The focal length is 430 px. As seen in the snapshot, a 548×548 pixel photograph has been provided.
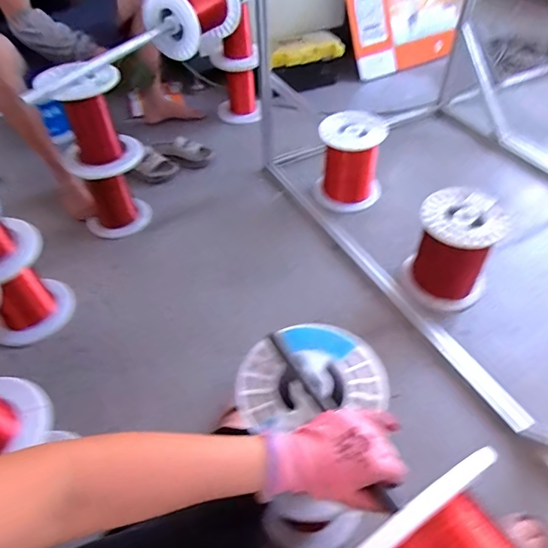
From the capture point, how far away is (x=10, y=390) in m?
0.753

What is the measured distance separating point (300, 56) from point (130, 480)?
1757 millimetres

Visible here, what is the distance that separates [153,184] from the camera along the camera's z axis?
1.498m

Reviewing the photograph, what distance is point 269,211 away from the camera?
4.639 ft

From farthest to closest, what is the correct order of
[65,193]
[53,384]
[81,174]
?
1. [65,193]
2. [81,174]
3. [53,384]

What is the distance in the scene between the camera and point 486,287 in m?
1.157

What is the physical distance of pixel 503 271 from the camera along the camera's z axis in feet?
3.920

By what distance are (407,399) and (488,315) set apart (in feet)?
1.100

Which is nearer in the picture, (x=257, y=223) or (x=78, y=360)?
(x=78, y=360)

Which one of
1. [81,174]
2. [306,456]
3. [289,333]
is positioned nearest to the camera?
[306,456]

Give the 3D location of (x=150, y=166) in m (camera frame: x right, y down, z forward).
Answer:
(-0.417, -0.364, 1.467)

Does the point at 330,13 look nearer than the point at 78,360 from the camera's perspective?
No

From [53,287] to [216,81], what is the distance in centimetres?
130.8

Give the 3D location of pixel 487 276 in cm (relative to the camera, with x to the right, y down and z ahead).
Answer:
(58.2, 0.7, 118.0)

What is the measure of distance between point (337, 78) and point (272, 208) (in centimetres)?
84.6

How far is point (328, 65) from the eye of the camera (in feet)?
6.009

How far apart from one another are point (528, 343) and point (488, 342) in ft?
0.305

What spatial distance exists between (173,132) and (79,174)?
60.6 centimetres

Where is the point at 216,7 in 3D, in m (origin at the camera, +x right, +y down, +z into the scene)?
(-0.185, -0.856, 1.393)

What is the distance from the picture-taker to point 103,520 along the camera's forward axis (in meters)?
0.327

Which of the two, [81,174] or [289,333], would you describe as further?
[81,174]

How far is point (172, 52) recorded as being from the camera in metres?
1.346

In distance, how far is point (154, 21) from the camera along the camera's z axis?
121.5cm
